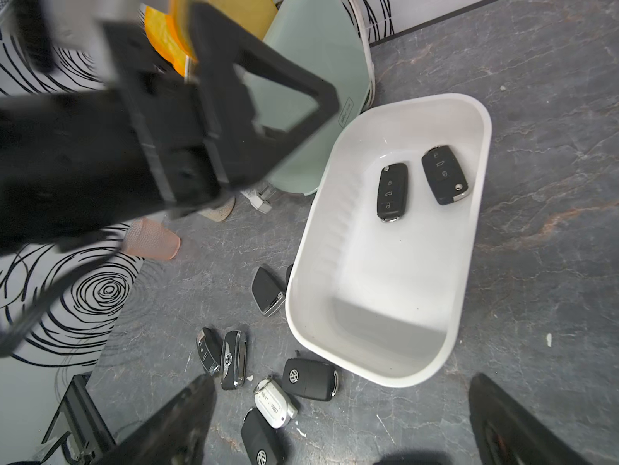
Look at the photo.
Would the gripper have to move left or right to meet the white storage box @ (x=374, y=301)?
Right
How far should I advance the hand so its fingertips are level with the white storage box?
16 centimetres
The black car key @ (x=447, y=179) on the left side of the tool?
No
From where this photo was taken, how far away is the black car key @ (x=447, y=179)?
27 centimetres
